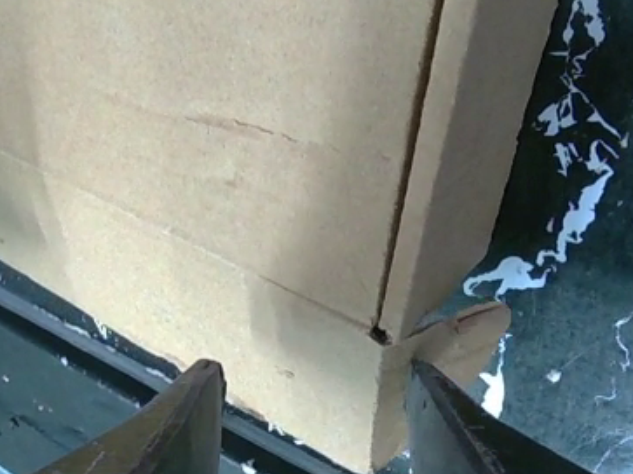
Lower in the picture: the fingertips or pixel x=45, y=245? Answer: the fingertips
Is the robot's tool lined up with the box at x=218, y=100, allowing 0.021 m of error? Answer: no
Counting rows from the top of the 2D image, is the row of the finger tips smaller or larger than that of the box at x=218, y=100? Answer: larger
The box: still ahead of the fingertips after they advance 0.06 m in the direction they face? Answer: no
